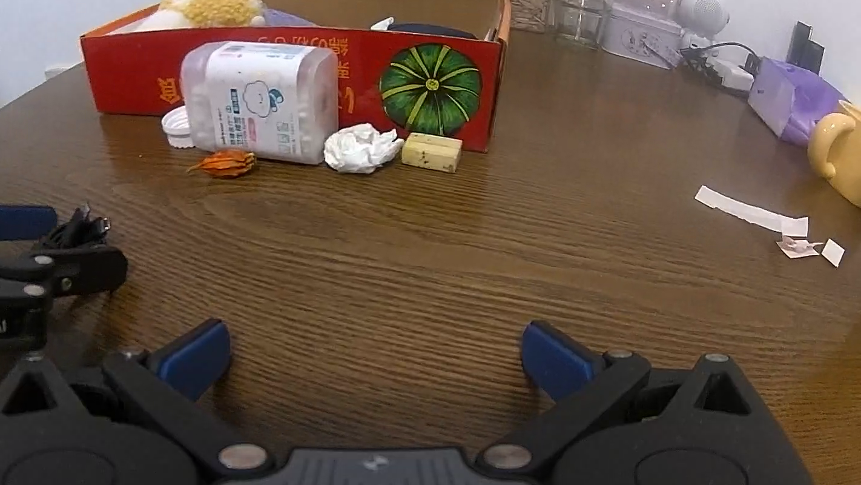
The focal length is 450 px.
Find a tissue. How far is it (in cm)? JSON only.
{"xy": [354, 150], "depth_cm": 24.3}
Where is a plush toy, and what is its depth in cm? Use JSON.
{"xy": [233, 2], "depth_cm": 34.0}
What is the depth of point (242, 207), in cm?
22.7
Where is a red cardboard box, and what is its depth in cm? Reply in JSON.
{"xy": [428, 82], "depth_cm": 25.1}
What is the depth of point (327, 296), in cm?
18.0
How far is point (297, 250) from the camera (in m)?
0.20
